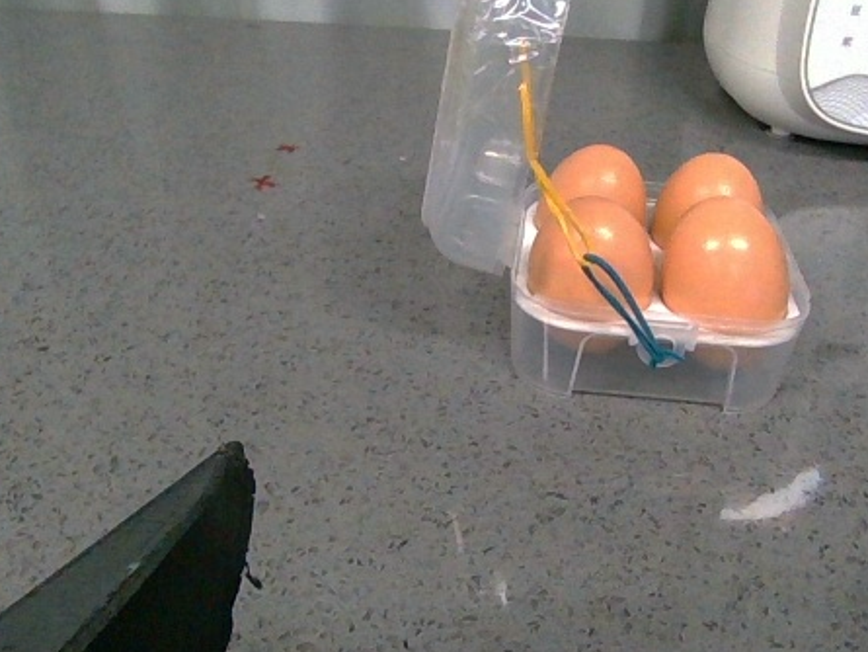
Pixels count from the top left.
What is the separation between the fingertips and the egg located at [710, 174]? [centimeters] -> 20.8 cm.
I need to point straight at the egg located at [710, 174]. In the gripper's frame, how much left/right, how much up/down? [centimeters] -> Right by 6.9 cm / down by 3.1 cm.
